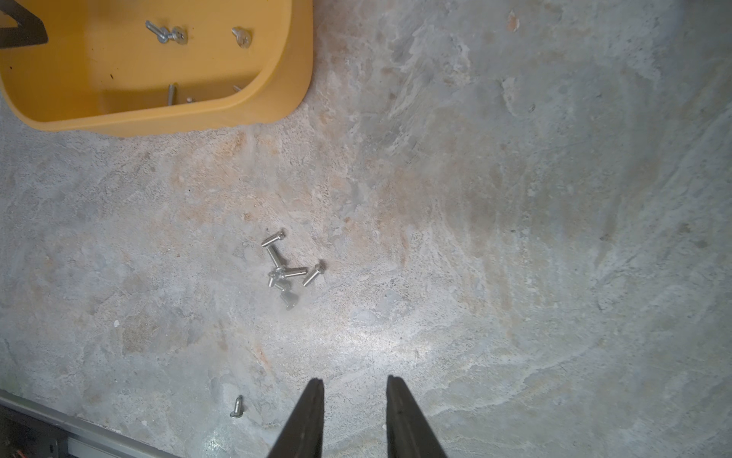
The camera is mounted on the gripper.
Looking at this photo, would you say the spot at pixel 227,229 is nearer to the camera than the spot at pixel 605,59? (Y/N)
N
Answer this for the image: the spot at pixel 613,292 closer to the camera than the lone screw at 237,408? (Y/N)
Y
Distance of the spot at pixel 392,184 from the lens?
8.1 inches
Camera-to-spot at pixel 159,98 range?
9.5 inches
